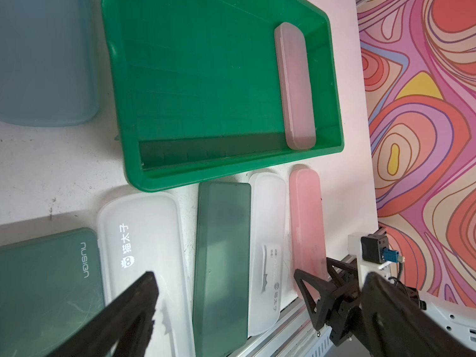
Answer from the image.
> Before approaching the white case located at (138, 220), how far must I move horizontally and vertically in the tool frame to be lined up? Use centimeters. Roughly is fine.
Left 12 cm, down 5 cm
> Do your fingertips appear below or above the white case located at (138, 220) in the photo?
Below
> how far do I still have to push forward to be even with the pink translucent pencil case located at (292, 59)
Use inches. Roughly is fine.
14 in
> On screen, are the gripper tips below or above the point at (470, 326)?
Above
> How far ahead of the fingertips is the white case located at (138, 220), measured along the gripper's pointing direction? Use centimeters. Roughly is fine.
10 cm
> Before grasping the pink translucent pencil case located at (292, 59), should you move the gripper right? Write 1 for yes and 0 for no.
1
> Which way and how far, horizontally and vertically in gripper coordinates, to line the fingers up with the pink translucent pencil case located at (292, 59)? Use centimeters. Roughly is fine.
Right 6 cm, up 7 cm
